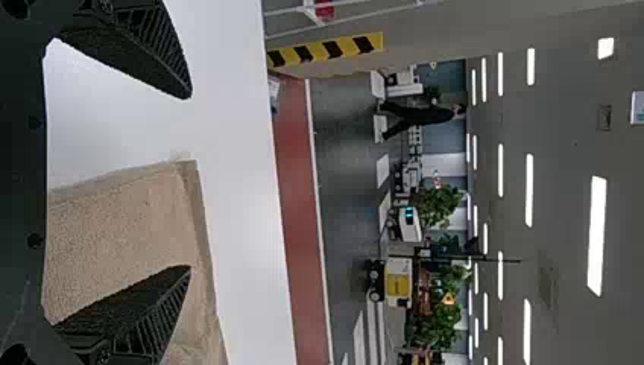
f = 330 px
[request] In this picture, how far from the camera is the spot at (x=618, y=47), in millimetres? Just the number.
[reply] 2961
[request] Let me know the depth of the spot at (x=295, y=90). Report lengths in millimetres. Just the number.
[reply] 2790
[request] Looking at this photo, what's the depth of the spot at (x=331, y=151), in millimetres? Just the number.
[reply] 3792
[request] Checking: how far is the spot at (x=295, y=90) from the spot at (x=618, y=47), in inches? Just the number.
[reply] 116.5
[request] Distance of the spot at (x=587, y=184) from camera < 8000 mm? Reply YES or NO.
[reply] YES
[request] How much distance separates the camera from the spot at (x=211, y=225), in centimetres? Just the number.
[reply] 37.0
